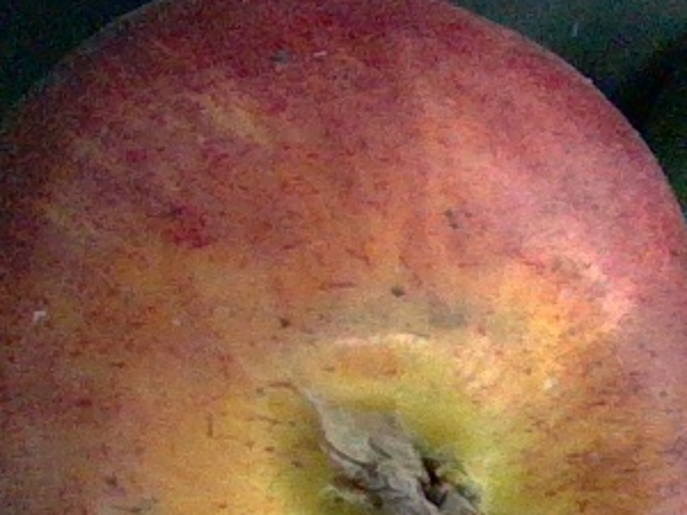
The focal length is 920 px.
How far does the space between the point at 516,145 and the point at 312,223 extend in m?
0.017

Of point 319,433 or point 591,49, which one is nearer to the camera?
point 319,433

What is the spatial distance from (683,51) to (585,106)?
161 mm

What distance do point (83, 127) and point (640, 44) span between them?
7.06 inches

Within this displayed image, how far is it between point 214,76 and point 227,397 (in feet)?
0.076

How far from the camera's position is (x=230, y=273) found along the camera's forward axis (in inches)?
2.44

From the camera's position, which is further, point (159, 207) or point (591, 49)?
point (591, 49)

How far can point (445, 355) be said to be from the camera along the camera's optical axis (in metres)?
0.065

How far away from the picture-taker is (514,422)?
0.222 ft

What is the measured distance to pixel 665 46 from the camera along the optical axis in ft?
0.722

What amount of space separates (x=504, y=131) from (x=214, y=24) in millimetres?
23

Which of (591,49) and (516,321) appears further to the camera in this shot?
(591,49)

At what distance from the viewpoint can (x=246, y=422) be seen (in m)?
0.063

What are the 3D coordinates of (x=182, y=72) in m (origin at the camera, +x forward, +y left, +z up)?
(0.066, 0.012, 0.014)

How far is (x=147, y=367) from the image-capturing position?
0.062 metres

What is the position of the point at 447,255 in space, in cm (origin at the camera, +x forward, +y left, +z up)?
(6.5, -0.7, 0.0)

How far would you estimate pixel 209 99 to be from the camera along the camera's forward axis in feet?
0.213

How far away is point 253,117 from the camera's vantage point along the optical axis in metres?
0.064

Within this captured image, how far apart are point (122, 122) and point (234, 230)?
1.2 cm

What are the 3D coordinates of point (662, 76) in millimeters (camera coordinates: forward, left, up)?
(220, -72, 41)

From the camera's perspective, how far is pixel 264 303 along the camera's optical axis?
0.204 feet
